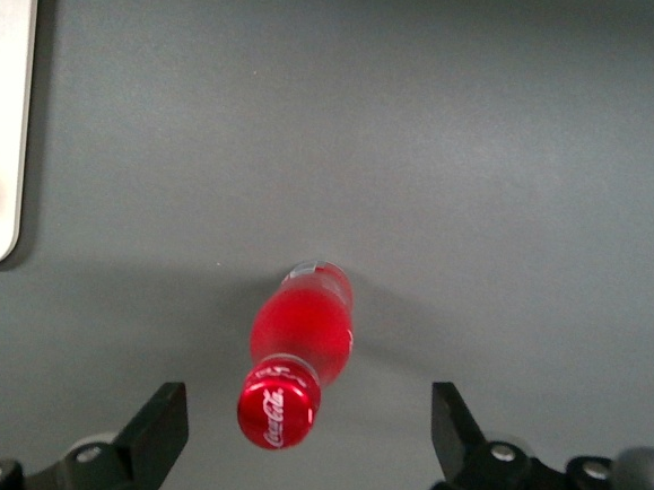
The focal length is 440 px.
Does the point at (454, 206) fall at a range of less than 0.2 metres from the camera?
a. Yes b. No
b
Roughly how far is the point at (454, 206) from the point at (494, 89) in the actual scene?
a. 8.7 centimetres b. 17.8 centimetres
a
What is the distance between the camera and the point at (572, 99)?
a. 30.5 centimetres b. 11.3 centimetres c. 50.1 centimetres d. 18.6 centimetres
a
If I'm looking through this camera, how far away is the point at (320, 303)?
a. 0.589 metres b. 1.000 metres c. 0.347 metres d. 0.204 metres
d
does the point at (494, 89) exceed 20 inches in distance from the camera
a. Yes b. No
b
